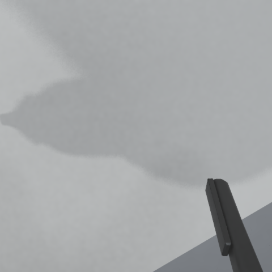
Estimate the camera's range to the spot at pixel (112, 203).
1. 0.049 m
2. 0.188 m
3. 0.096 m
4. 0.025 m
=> 2
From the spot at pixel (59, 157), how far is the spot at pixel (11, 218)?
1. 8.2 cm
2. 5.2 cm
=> 2
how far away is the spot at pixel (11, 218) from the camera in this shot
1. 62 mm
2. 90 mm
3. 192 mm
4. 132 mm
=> 3
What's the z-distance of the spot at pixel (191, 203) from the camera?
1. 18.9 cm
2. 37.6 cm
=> 1
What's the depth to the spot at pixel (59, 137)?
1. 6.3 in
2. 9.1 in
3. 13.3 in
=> 1
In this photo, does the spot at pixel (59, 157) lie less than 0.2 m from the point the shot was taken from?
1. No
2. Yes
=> 2
